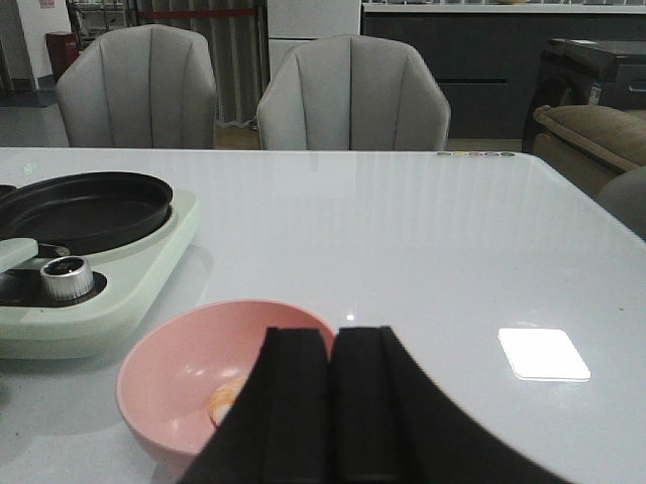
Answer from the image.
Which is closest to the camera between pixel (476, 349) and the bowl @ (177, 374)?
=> bowl @ (177, 374)
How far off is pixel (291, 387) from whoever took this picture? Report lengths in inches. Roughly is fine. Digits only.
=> 3
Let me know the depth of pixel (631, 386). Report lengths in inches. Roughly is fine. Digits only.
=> 15
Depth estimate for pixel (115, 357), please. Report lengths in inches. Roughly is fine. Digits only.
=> 15
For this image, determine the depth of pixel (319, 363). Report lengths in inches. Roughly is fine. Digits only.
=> 4
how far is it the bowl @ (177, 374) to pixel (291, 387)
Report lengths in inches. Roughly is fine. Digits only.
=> 11
